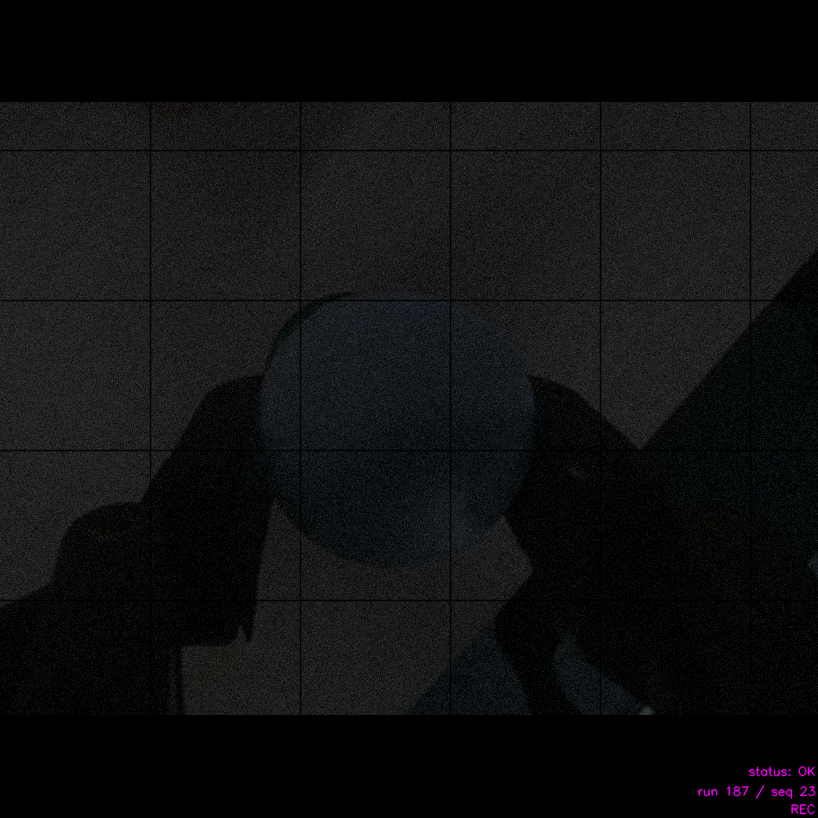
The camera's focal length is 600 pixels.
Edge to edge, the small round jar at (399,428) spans 3.7 cm.
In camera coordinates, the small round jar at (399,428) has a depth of 7.8 cm.
